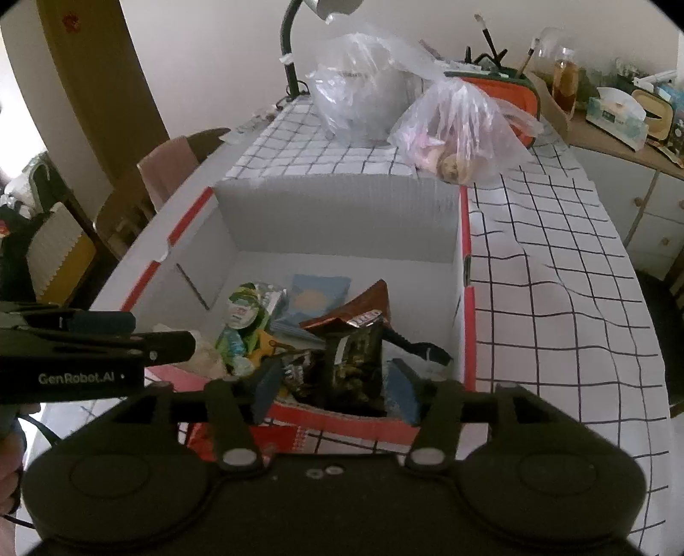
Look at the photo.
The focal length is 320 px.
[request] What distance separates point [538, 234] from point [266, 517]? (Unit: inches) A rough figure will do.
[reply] I get 17 inches.
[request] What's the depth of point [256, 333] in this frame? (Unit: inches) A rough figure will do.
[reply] About 12 inches.
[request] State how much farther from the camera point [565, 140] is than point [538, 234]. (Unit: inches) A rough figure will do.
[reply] Around 5 inches, I think.
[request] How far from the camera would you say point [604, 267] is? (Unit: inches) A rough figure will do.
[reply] I'd say 12 inches.
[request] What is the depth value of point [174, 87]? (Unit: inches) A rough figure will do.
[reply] Maybe 34 inches.
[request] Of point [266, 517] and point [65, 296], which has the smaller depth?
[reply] Point [266, 517] is nearer the lens.
